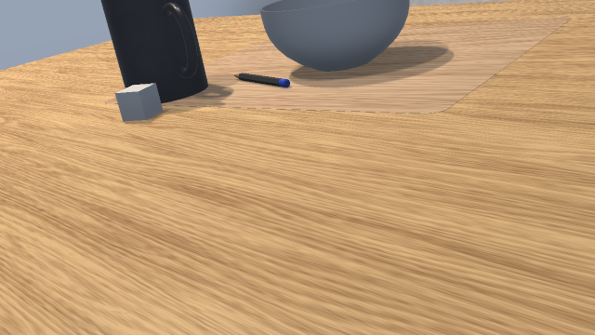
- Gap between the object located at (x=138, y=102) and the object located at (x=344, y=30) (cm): 11.9 cm
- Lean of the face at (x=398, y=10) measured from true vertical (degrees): 10°
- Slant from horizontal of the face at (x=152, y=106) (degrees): 90°
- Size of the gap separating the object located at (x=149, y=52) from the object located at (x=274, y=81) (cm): 2.8 cm
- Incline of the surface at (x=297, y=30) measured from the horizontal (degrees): 81°
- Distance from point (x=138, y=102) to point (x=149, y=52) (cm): 6.5 cm
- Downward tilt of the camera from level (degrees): 20°
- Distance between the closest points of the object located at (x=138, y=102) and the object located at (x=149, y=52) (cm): 2.2 cm
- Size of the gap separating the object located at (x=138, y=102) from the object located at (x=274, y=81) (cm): 9.7 cm
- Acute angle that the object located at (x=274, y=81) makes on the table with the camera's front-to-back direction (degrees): 31°
